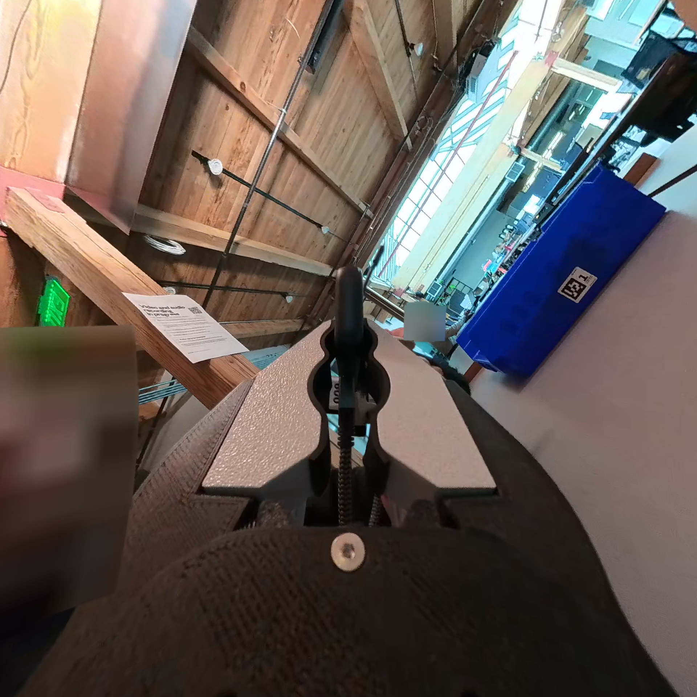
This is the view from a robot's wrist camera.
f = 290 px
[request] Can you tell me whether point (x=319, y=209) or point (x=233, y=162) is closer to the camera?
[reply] Closer: point (x=233, y=162)
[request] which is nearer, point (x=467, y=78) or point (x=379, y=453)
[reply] Point (x=379, y=453).
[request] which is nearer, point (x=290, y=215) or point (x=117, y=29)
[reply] Point (x=117, y=29).
